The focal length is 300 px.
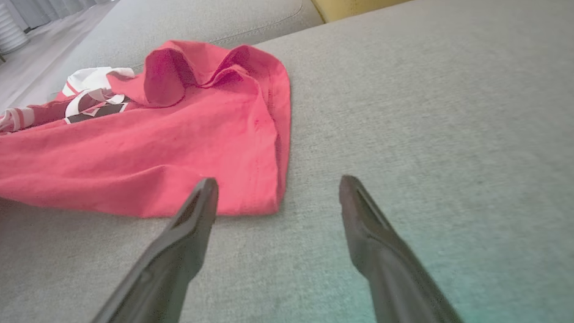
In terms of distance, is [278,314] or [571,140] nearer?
[278,314]

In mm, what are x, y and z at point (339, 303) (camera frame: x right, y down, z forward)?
(22, 59, 126)

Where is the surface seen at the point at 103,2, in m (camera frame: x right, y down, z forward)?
(-2.013, -1.750, 3.177)

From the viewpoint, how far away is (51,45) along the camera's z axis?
2346 millimetres

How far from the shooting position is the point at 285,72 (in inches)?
9.61

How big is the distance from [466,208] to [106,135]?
22.4 centimetres

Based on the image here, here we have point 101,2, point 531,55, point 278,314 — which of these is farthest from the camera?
point 101,2

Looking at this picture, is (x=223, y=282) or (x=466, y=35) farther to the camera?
(x=466, y=35)

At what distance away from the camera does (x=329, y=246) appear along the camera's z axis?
0.14 m

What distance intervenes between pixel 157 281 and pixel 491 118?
19.1 centimetres

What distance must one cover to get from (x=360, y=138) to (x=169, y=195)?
12.0cm

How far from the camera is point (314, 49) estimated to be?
0.29 metres

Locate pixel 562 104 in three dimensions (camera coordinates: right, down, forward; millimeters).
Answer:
(157, -32, 173)

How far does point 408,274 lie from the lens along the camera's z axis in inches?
2.88

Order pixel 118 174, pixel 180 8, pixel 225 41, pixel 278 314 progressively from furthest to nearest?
1. pixel 180 8
2. pixel 225 41
3. pixel 118 174
4. pixel 278 314

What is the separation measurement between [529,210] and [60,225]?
0.26 metres

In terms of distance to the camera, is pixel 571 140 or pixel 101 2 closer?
pixel 571 140

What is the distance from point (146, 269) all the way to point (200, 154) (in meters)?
0.13

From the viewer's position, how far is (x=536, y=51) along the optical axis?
21.5 cm

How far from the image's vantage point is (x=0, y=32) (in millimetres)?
2486

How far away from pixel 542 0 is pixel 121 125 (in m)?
0.38

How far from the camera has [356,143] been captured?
0.604 feet

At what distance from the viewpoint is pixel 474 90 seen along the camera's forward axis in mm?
197
